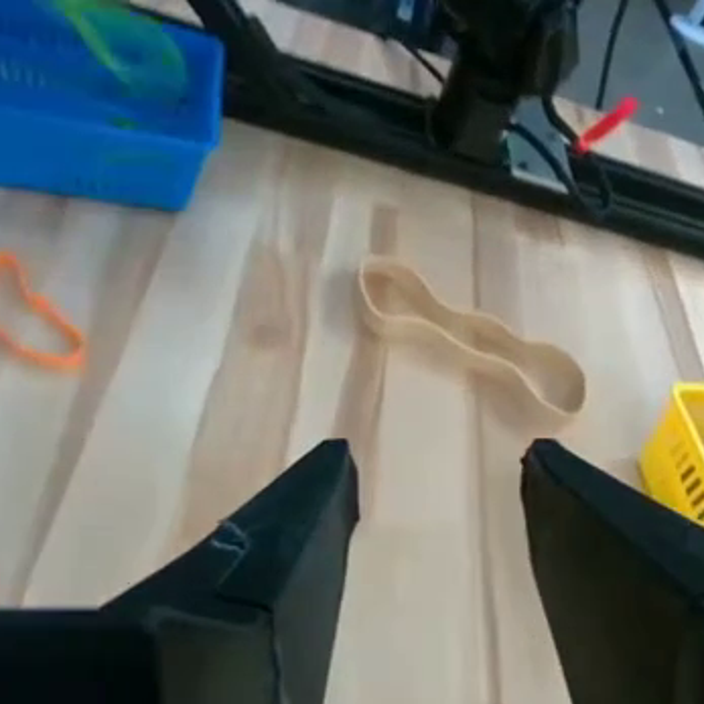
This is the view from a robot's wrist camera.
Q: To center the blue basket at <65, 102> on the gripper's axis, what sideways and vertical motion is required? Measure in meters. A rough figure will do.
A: left 0.21 meters, then up 0.06 meters
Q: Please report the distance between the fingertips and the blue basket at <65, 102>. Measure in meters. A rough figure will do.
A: 0.41 meters
